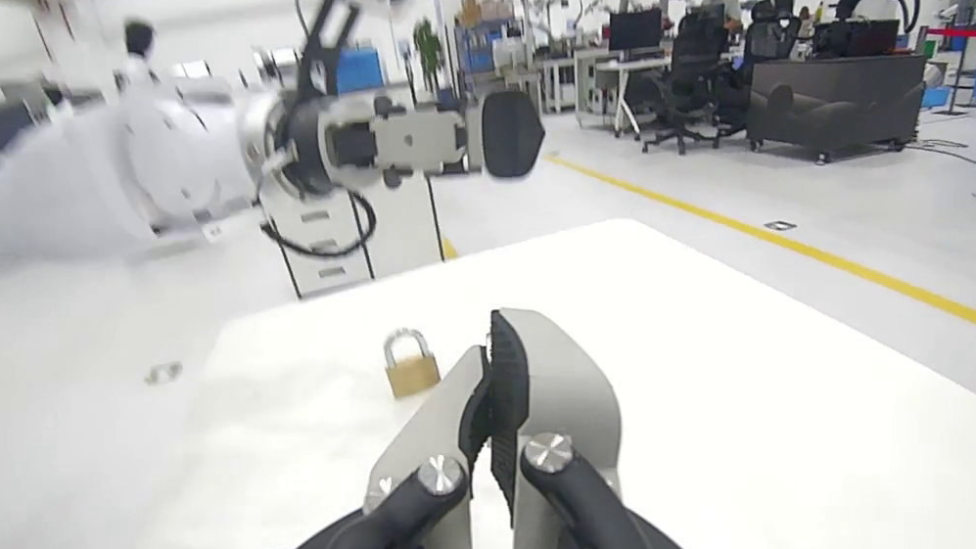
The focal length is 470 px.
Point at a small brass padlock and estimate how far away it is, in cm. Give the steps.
Pixel: (409, 363)
Edges: (385, 369), (433, 353)
Apparent size = √((433 − 385)² + (369 − 353)²) = 51 px
Real size ≈ 4.5 cm
Depth = focal length × real size ÷ apparent size = 470 × 4.5 ÷ 51 = 41.5 cm
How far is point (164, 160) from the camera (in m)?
0.312
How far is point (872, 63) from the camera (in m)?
2.971
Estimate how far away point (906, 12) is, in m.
2.883
